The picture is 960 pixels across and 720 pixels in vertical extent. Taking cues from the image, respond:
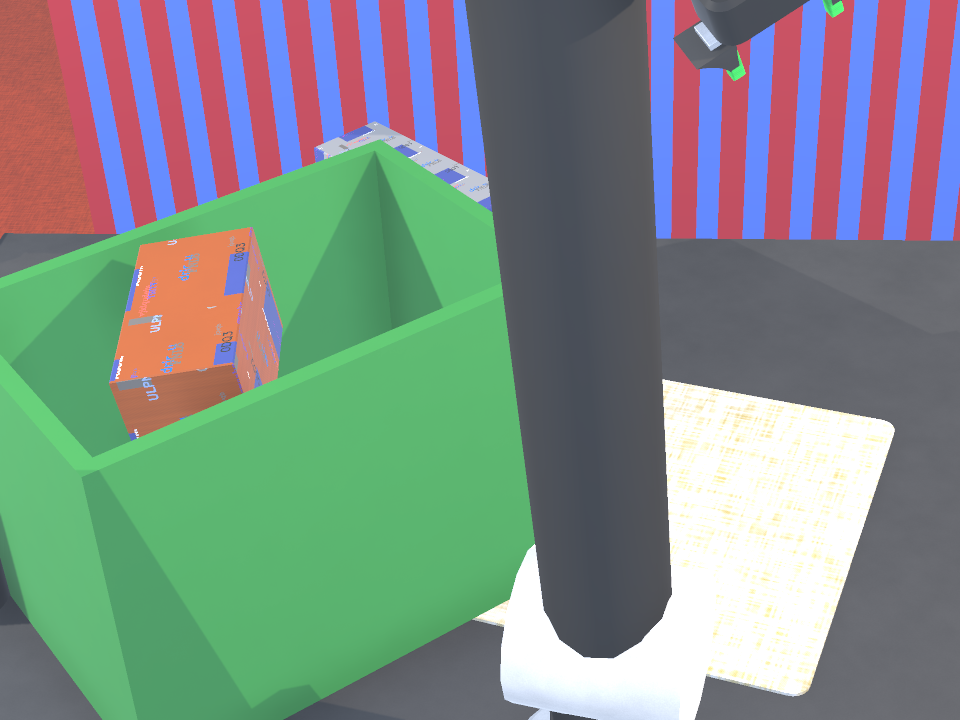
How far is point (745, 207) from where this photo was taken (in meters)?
1.653

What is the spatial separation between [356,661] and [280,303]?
0.238 m

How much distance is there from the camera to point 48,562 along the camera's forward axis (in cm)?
96.3

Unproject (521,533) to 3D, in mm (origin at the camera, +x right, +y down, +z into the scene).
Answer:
(25, 105, 1045)

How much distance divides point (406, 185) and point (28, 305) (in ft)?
0.791

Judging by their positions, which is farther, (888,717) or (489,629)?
(489,629)

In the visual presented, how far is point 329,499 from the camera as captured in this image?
0.936m

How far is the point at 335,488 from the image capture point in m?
0.935

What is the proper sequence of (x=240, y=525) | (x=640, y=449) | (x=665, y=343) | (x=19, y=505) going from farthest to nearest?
(x=665, y=343), (x=19, y=505), (x=240, y=525), (x=640, y=449)

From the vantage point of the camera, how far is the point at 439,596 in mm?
1026

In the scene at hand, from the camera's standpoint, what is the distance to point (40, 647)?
3.462ft

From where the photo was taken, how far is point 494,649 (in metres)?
1.034

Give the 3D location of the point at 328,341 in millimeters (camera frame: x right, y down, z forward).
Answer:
(-100, -12, 1140)

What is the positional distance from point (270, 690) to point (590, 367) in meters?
0.378

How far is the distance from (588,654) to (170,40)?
37.93 inches

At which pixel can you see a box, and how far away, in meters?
(194,329), 0.923 meters

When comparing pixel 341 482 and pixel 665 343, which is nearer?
pixel 341 482

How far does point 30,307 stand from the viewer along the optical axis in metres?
0.994
